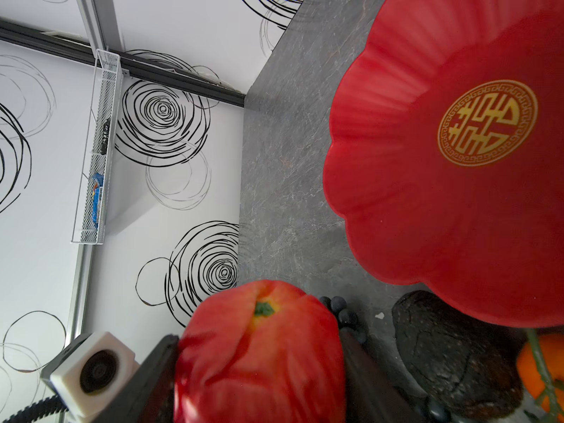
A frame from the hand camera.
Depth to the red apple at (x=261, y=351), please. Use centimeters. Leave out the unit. 7.5
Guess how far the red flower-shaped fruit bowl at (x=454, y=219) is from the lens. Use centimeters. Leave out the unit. 21.0
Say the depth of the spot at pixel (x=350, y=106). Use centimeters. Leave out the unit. 27.3
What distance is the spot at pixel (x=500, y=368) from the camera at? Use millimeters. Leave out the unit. 156
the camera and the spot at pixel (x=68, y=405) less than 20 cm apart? Yes.
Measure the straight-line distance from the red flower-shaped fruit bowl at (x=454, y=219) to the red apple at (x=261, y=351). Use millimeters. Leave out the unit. 202
